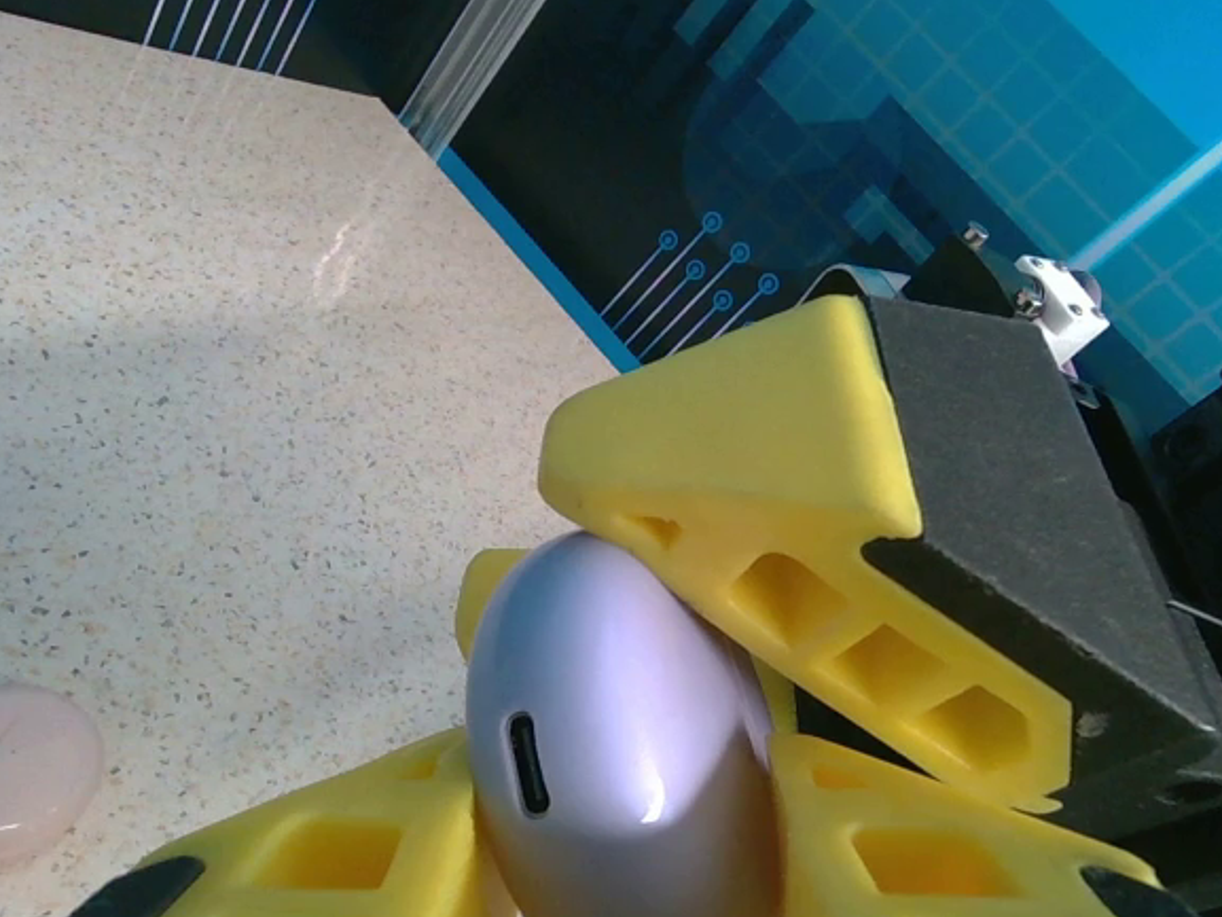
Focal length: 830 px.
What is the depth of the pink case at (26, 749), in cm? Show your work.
True span ≈ 4.8 cm
Edges: (26, 685), (26, 856)
Span in the image = 856 - 685 = 171 px
Distance from the camera = focal length * true span / span in the image = 830 * 4.8 / 171 = 23.3 cm
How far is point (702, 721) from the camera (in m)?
0.078
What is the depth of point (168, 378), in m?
0.379
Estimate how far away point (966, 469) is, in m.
0.078
